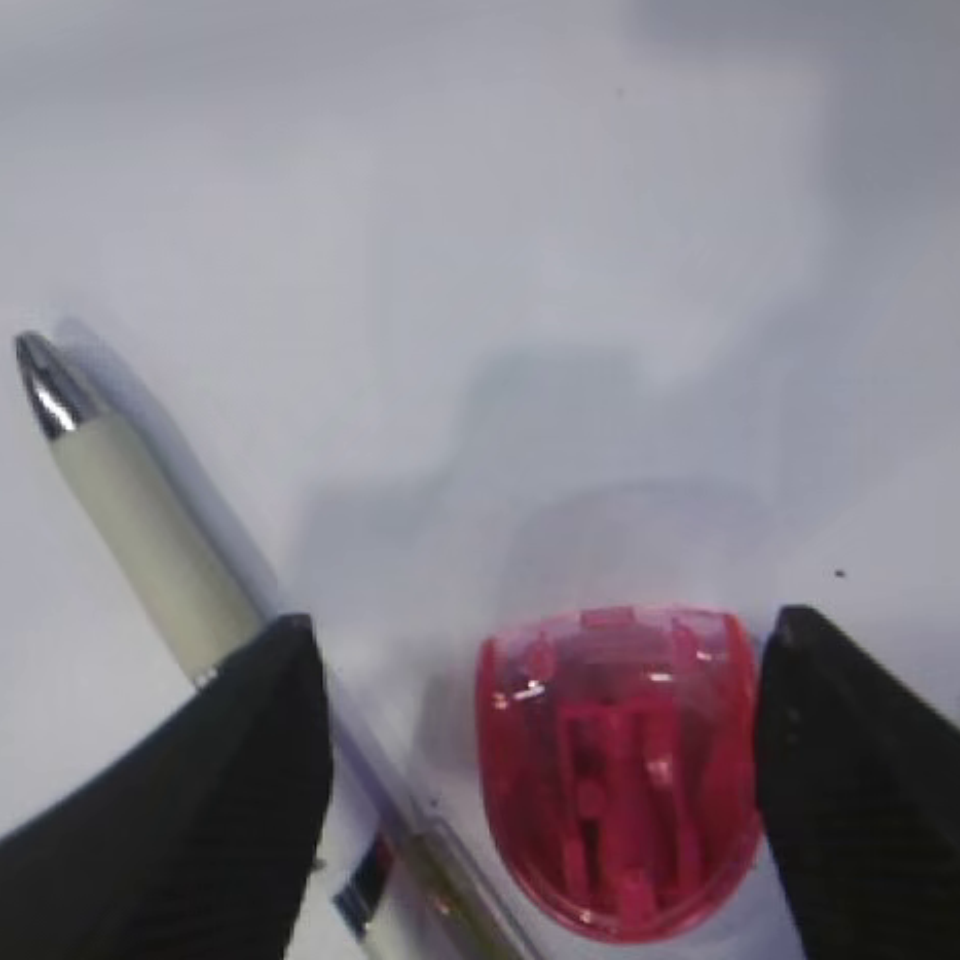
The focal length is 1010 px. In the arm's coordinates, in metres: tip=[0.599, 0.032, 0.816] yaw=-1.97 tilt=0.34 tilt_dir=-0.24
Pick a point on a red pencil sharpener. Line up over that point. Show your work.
Red pencil sharpener: pixel (619, 788)
Going straight down, the gripper lands at: (541, 589)
Offset right in the picture ≈ 0.011 m
Offset up in the picture ≈ -0.023 m
Picture right, in the arm's axes = (cos(yaw), sin(yaw)) = (cos(-1.97), sin(-1.97)) = (-0.389, -0.921)
Picture up, in the arm's axes = (-sin(yaw), cos(yaw)) = (0.921, -0.389)
Move = offset right × picture right + offset up × picture up = 0.011 × (-0.389, -0.921) + (-0.023) × (0.921, -0.389) = (-0.025, -0.001) m
Target = tip + move = (0.599, 0.032) + (-0.025, -0.001) = (0.574, 0.031) m
Distance to move = √((-0.025)² + (-0.001)²) = 0.025 m
Already lined up (within 0.02 m)? 0.025 ≥ 0.02, so no
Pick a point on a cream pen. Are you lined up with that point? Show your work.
Cream pen: pixel (140, 519)
Going straight down, the gripper lands at: (541, 589)
Offset right in the picture ≈ -0.055 m
Offset up in the picture ≈ 0.012 m
Picture right, in the arm's axes = (cos(yaw), sin(yaw)) = (cos(-1.97), sin(-1.97)) = (-0.389, -0.921)
Picture up, in the arm's axes = (-sin(yaw), cos(yaw)) = (0.921, -0.389)
Move = offset right × picture right + offset up × picture up = -0.055 × (-0.389, -0.921) + 0.012 × (0.921, -0.389) = (0.032, 0.046) m
Target = tip + move = (0.599, 0.032) + (0.032, 0.046) = (0.631, 0.078) m
Distance to move = √(0.032² + 0.046²) = 0.056 m
Lined up (within 0.02 m)? 0.056 ≥ 0.02, so no
